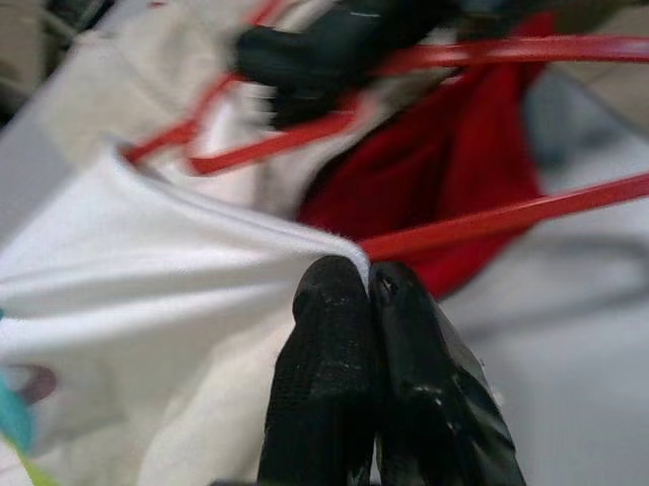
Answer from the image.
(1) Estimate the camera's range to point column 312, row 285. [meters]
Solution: About 0.078 meters.
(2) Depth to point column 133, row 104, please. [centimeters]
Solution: About 31.6 centimeters.
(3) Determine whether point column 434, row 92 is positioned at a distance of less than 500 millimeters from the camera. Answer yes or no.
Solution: Yes.
